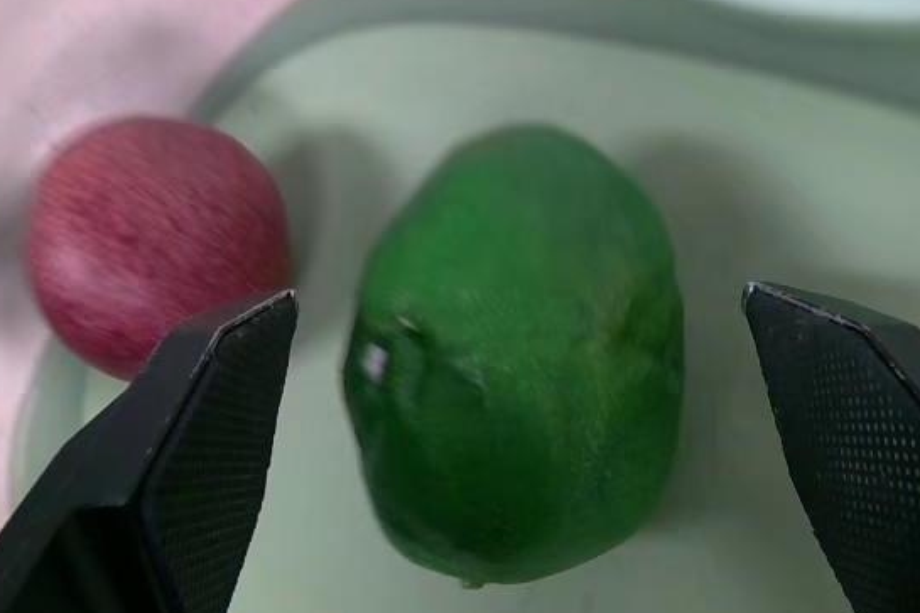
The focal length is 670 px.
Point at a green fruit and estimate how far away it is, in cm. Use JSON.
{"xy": [514, 358], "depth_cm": 8.7}
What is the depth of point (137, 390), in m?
0.068
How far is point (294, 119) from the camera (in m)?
0.205
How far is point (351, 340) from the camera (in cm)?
9.4
